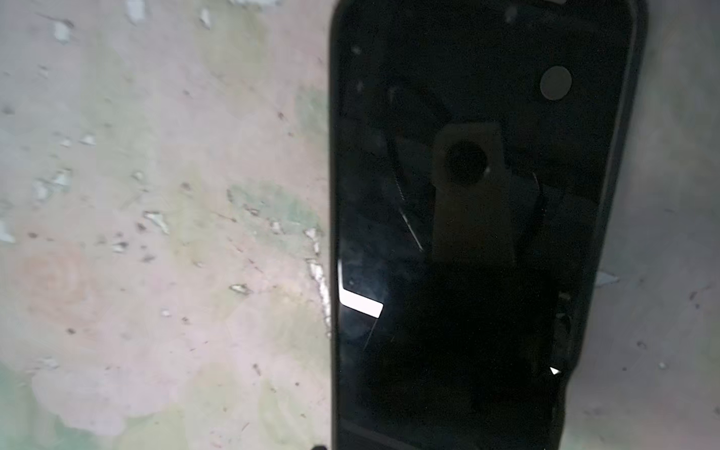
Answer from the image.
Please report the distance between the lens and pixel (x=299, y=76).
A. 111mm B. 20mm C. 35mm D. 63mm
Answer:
A.
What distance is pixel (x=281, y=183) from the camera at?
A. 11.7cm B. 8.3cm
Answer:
A.
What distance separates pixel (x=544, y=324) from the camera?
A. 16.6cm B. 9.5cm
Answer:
B.
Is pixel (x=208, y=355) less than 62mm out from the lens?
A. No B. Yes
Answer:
A.
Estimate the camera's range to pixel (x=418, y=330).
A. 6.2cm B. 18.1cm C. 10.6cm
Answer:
C.
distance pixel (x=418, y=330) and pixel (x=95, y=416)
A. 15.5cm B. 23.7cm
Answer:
A.
